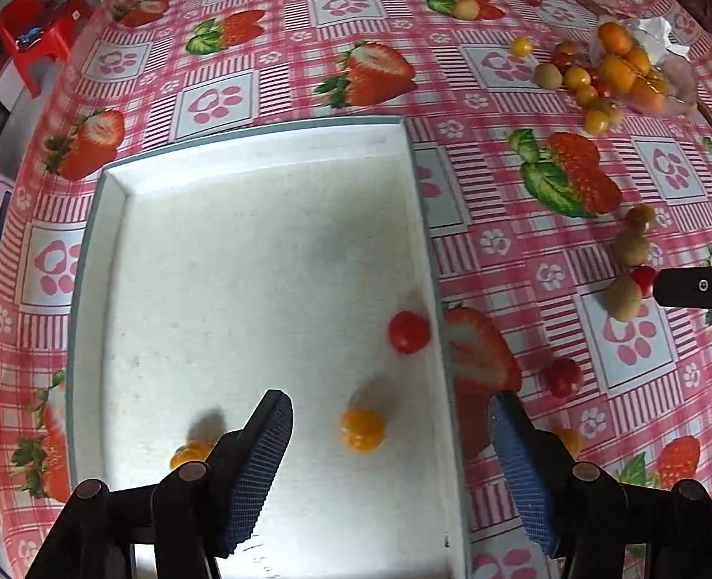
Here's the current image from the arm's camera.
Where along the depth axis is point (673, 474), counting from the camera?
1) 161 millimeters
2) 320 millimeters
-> 1) 161 millimeters
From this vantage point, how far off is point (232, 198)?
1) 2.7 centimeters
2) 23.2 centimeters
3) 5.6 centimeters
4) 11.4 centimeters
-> 2) 23.2 centimeters
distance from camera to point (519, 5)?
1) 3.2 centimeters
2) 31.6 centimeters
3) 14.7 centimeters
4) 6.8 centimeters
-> 2) 31.6 centimeters
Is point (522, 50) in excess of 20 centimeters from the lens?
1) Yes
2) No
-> 1) Yes
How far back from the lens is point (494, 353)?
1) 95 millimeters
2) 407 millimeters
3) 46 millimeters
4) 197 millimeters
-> 4) 197 millimeters
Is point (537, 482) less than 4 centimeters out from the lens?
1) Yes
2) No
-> 2) No
